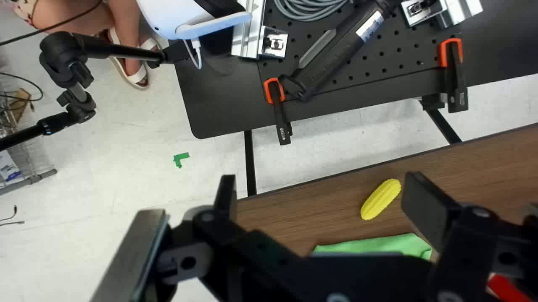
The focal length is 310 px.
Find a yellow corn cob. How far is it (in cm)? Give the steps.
Pixel: (381, 199)
Edges: (361, 218), (399, 180)
Size in pixels = sqrt((399 - 361)**2 + (218 - 180)**2) = 54 px
Actual size ~ 10.2 cm
Distance = focal length * actual size / size in pixels = 310 * 10.2 / 54 = 58.6 cm
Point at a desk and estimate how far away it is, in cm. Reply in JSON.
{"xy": [319, 224], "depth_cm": 61.7}
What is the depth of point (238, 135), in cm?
136.7
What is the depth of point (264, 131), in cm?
136.7
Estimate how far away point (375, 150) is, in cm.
134.2
